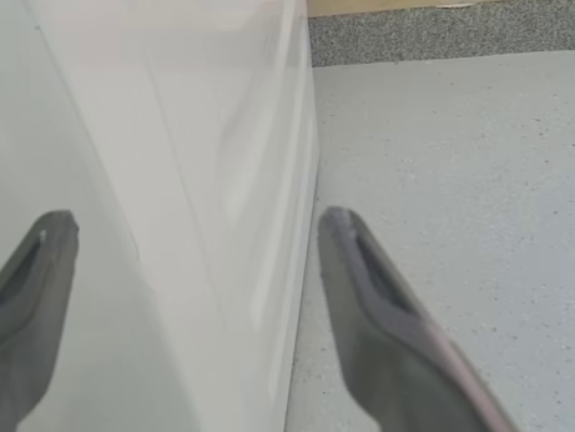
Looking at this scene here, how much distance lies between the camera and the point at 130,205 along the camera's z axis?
0.651 feet

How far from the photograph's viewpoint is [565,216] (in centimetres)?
66.9

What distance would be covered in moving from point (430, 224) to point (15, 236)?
53.4 centimetres

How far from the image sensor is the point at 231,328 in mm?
343

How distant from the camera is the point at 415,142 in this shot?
2.524 ft

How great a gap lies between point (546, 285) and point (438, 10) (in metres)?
0.399

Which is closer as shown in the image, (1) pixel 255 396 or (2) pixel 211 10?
(2) pixel 211 10

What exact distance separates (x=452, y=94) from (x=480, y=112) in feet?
0.164

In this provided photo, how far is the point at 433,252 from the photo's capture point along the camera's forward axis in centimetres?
65.5

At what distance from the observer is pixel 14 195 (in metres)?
0.187

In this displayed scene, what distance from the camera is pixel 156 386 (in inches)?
10.62

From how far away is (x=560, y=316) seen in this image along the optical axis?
594 mm

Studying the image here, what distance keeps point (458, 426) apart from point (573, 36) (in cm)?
88.8

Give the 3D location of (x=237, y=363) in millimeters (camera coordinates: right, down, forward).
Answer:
(-29, 82, 357)

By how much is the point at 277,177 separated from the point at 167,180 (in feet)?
0.772

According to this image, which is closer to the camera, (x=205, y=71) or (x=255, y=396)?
(x=205, y=71)

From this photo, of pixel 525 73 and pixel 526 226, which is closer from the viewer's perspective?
pixel 526 226

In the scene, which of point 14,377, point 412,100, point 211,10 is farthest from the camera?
point 412,100

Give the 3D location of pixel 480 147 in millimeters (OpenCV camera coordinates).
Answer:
(223, -81, 752)

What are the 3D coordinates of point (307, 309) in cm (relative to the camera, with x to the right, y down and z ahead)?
(1.7, 8.8, 61.8)

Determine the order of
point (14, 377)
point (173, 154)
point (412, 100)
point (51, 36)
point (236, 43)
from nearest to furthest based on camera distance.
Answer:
point (14, 377), point (51, 36), point (173, 154), point (236, 43), point (412, 100)

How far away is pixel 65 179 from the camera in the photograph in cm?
17.9

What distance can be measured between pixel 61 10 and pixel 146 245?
0.301 ft
